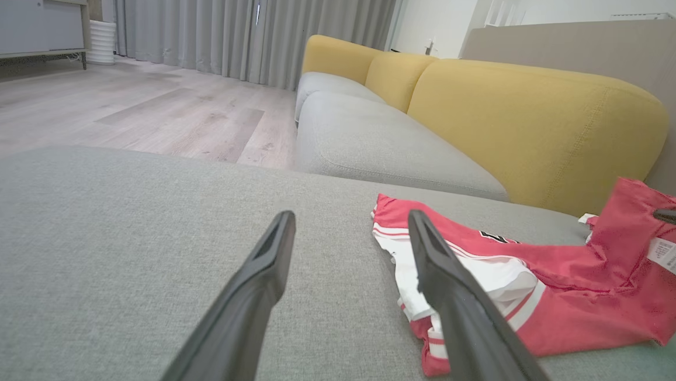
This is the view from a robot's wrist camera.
As far as I can tell, the garment @ x=501, y=277 is two hundred thirty-six millimetres from the camera.
Pixel x=548, y=305 has a depth from the camera of two hundred forty millimetres.
The distance from the camera to pixel x=468, y=291 is sixty-eight millimetres.
